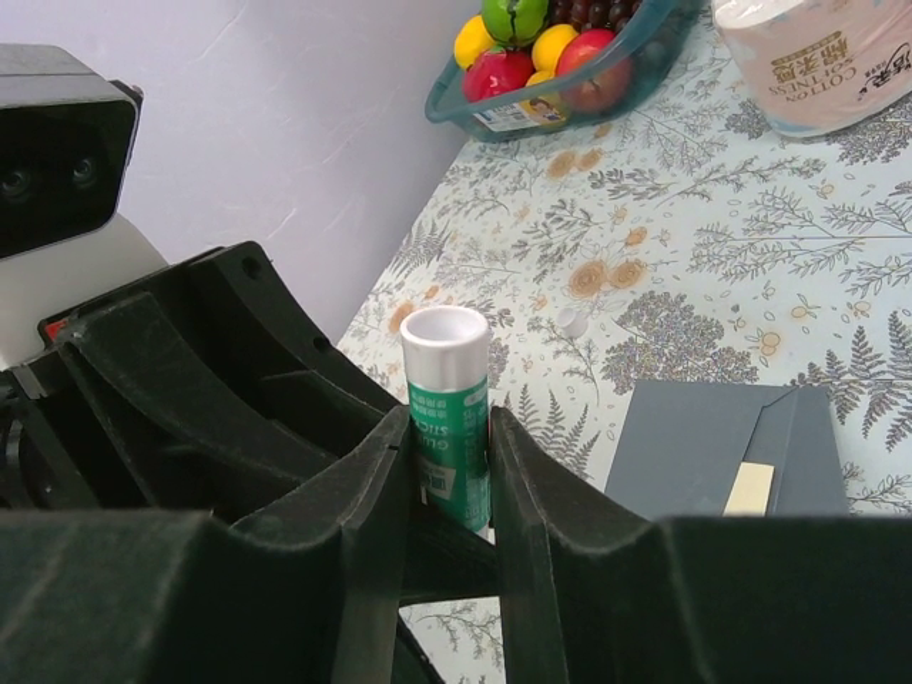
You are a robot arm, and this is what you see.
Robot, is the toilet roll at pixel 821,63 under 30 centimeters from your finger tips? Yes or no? No.
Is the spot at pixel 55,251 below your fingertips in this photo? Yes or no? No.
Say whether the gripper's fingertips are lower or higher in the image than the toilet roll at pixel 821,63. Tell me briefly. In the image, the gripper's fingertips appear lower than the toilet roll at pixel 821,63.
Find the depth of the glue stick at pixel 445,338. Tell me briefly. Roughly 12.4 centimeters from the viewpoint.
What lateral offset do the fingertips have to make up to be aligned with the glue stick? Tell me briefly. Something like 0.1 centimeters left.
